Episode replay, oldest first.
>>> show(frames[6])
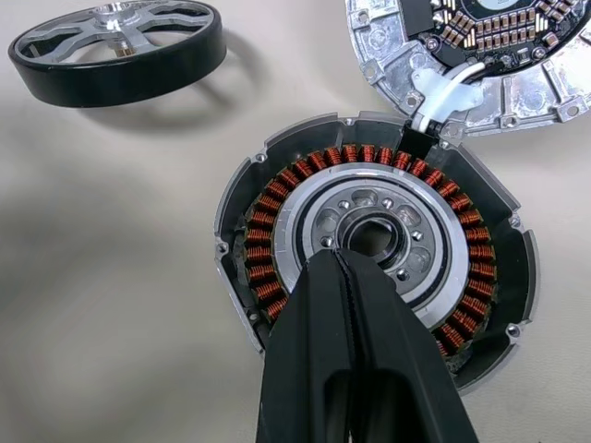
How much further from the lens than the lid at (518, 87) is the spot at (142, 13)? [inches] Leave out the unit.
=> 1.5
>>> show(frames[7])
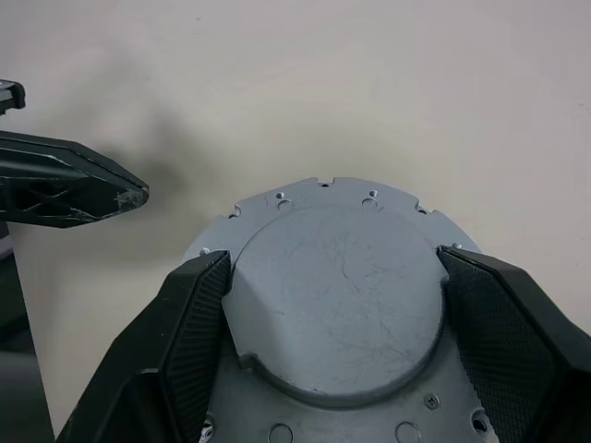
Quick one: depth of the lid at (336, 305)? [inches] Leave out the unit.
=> 3.4
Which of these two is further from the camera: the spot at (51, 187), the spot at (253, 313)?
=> spot at (51, 187)
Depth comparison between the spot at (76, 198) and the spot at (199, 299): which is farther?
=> spot at (76, 198)
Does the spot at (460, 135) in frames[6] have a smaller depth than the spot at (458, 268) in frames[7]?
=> no
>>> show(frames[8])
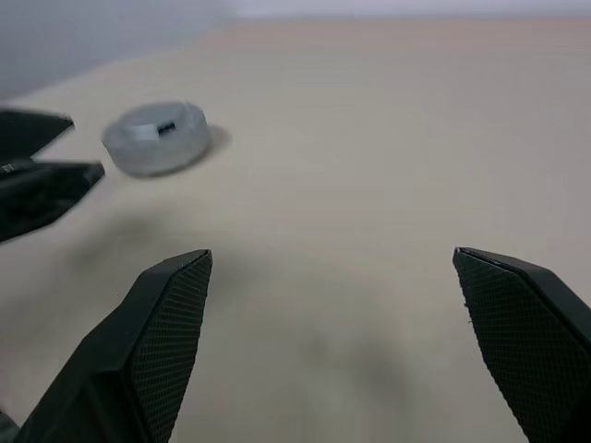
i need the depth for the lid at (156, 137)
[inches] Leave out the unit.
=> 12.3
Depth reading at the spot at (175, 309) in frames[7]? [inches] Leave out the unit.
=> 2.6
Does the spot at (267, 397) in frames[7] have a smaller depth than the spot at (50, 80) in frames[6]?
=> yes
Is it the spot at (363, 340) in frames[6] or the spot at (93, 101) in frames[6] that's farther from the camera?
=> spot at (93, 101) in frames[6]
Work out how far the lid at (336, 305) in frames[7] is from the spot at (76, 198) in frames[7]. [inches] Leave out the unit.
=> 4.1
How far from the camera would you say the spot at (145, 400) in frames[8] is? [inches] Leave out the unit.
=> 2.4
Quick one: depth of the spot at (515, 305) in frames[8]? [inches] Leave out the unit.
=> 3.0
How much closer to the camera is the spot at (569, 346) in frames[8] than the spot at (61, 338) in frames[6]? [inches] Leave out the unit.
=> 2.2
